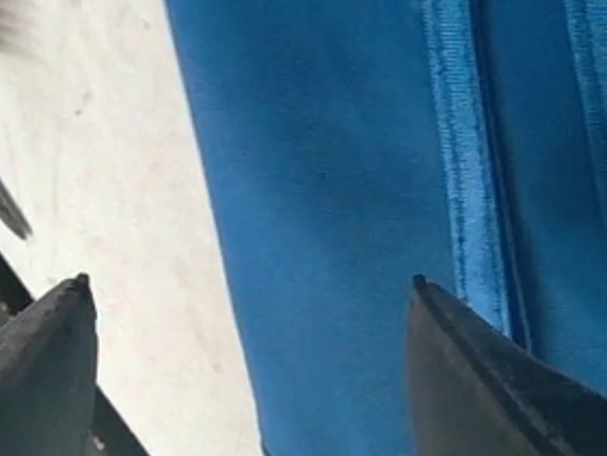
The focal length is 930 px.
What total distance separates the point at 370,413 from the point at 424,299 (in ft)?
0.184

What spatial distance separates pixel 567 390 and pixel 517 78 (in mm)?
56

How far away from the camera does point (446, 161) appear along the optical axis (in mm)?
153

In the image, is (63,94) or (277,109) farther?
(63,94)

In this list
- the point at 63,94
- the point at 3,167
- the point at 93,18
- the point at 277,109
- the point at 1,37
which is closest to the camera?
the point at 277,109

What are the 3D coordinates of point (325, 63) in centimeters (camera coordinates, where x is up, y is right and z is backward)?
(2.9, 0.4, -16.4)

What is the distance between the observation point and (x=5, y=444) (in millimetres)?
88

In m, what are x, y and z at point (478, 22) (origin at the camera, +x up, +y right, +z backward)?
(0.031, 0.026, -0.142)

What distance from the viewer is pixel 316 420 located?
193 millimetres

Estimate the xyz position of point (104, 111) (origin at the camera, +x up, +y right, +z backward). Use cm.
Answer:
(3.4, -5.7, -26.5)

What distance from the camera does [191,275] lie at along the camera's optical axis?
25.9cm

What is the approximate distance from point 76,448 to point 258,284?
73mm

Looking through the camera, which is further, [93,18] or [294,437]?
[93,18]

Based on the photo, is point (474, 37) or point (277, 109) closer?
point (474, 37)

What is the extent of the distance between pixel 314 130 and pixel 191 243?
0.090m

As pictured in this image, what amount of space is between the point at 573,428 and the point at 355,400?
0.098 m

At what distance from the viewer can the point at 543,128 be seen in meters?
0.140

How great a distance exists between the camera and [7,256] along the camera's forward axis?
37.2 cm

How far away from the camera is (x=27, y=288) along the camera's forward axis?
37.3cm

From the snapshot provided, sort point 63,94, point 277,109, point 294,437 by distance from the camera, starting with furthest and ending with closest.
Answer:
point 63,94
point 294,437
point 277,109

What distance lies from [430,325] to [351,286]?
0.053 metres

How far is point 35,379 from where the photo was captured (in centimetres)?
10.1

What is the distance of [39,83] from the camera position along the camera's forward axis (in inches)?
11.45
